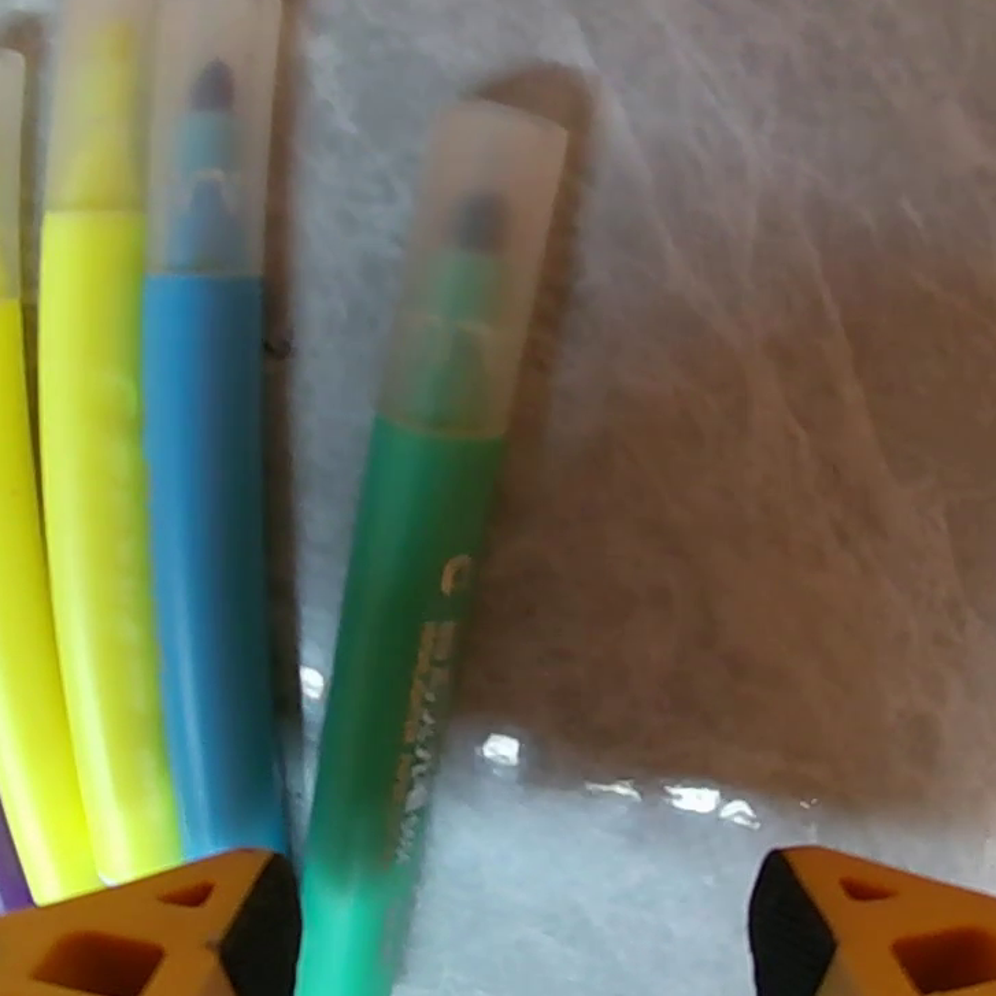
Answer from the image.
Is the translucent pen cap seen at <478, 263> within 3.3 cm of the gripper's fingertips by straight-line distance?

no

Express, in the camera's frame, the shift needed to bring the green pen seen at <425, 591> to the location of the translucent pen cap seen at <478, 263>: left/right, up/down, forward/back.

right: 0.6 cm, then up: 3.7 cm, then forward: 0.2 cm

